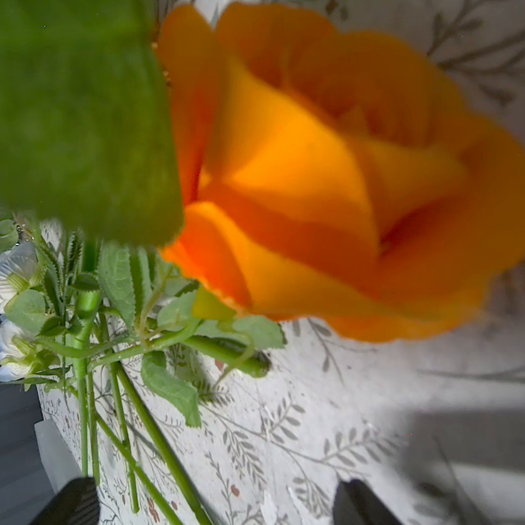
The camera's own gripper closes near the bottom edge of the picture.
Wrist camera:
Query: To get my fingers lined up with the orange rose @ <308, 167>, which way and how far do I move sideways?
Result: Right by 1.2 centimetres.
